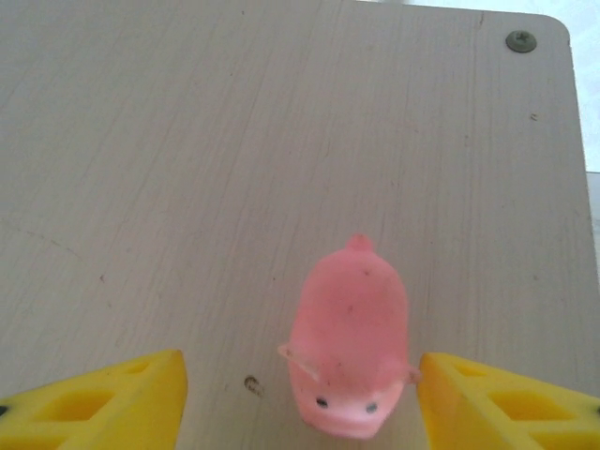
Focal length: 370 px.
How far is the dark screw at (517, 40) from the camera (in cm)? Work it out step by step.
Physical span ≈ 1.2 cm
Edge pixels: (506, 39), (536, 44)
Span in pixels = sqrt((536 - 506)^2 + (44 - 39)^2) = 30 px
Distance = focal length * physical span / span in pixels = 370 * 1.2 / 30 = 14.8 cm
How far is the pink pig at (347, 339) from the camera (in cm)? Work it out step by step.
Physical span ≈ 4.3 cm
Edge pixels: (320, 259), (379, 429)
Span in pixels = sqrt((379 - 320)^2 + (429 - 259)^2) = 180 px
Distance = focal length * physical span / span in pixels = 370 * 4.3 / 180 = 8.8 cm
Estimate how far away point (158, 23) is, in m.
0.178
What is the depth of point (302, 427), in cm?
10.1
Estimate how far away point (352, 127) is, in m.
0.143
